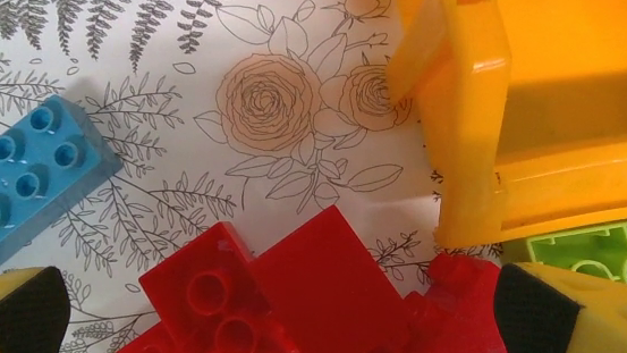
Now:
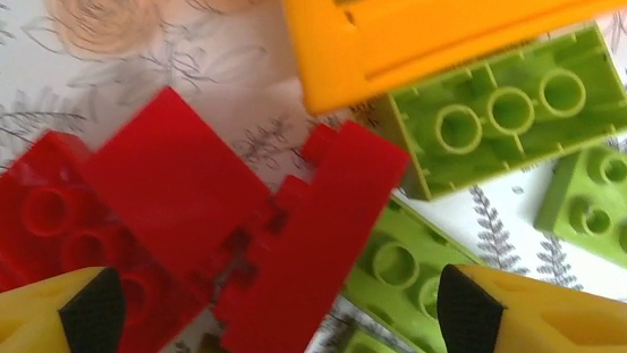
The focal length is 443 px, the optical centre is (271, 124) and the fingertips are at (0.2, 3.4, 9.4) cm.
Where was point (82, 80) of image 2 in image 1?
[238, 170]
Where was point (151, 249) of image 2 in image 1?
[301, 350]
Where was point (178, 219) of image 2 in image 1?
[329, 328]
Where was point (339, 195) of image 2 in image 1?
[477, 332]
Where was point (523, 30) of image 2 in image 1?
out of view
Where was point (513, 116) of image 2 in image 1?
out of view
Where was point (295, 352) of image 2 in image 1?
out of view
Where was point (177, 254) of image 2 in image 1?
out of view
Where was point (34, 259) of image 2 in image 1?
[191, 333]
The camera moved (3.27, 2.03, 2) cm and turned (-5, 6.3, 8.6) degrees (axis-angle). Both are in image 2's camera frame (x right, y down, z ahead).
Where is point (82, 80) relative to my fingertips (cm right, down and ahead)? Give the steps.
Same point in image 1: (238, 170)
Lens distortion: small
Without the rotation = (238, 170) rotated by (5, -6.3, -8.6) degrees = (193, 140)
Shift in x = 193 - 82 = 111 px
Pixels from centre = 193 - 271 = -78 px
Depth = (focal length · move right - pixels from centre · move ahead) / shift = (443 · 3.27 - (-78) · 2) / 111 = (1448.61 - (-156)) / 111 = 1604.61 / 111 = 14.5 cm
Right of the camera = (x - centre x) · depth / focal length = (82 - 271) · 14.5 / 443 = -6.2 cm
Down from the camera = (y - centre y) · depth / focal length = (80 - 124) · 14.5 / 443 = -1.4 cm
Offset = (right, down, depth) - fingertips = (-6.2, -1.4, 14.5) - (0.2, 3.4, 9.4) = (-6.4, -4.8, 5.1) cm
Would closing now pinch that exact spot? no
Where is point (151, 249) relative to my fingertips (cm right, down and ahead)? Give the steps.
Same point in image 1: (301, 350)
Lens distortion: small
Without the rotation = (301, 350) rotated by (5, -6.3, -8.6) degrees = (281, 299)
Shift in x = 281 - 151 = 130 px
Pixels from centre = 281 - 271 = 10 px
Depth = (focal length · move right - pixels from centre · move ahead) / shift = (443 · 3.27 - 10 · 2) / 130 = (1448.61 - 20) / 130 = 1428.61 / 130 = 11.0 cm
Right of the camera = (x - centre x) · depth / focal length = (151 - 271) · 11.0 / 443 = -3.0 cm
Down from the camera = (y - centre y) · depth / focal length = (249 - 124) · 11.0 / 443 = 3.1 cm
Offset = (right, down, depth) - fingertips = (-3.0, 3.1, 11.0) - (0.2, 3.4, 9.4) = (-3.2, -0.3, 1.6) cm
Would closing now pinch that exact spot? no
